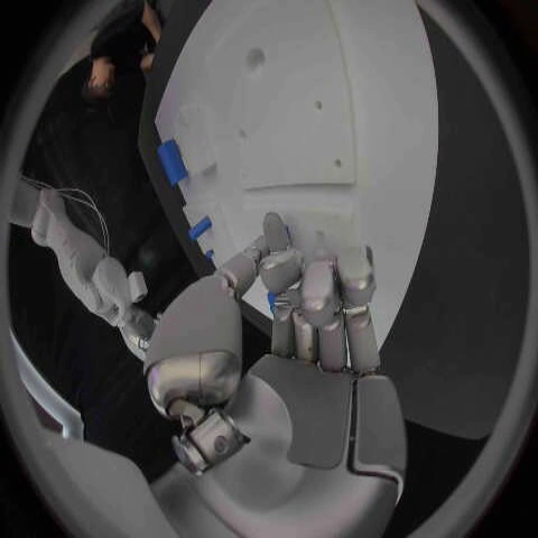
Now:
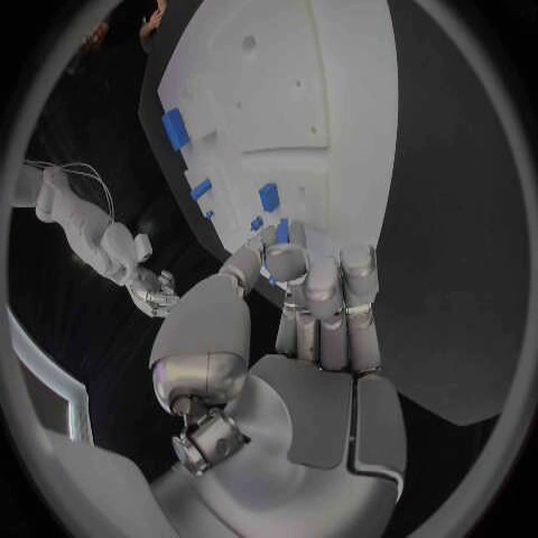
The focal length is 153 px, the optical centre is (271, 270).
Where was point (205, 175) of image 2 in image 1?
[205, 212]
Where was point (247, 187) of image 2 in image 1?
[252, 228]
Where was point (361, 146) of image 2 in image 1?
[393, 181]
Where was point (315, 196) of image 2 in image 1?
[337, 241]
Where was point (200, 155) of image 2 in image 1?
[199, 190]
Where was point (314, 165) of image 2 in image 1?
[335, 204]
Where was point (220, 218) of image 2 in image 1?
[221, 257]
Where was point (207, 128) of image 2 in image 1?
[207, 161]
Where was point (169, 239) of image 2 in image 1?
[169, 273]
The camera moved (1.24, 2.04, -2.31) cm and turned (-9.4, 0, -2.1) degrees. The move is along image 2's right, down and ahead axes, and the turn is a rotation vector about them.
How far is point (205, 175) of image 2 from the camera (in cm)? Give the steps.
In image 1: (205, 212)
Lens distortion: too large to triangulate
Depth by eye ≈ 23.5 cm
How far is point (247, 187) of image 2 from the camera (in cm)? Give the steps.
In image 1: (252, 228)
Lens distortion: too large to triangulate
Depth by eye ≈ 20.1 cm
